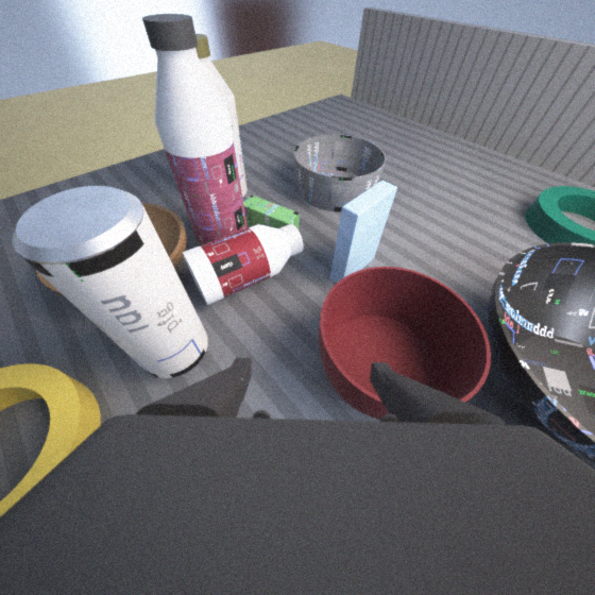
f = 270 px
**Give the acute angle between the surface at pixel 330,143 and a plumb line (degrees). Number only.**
4

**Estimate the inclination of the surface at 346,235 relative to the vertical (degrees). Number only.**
1

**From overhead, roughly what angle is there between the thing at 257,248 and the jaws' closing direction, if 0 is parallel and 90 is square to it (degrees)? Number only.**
33

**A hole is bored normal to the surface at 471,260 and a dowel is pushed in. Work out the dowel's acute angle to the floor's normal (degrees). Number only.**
0

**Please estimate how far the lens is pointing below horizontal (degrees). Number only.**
53

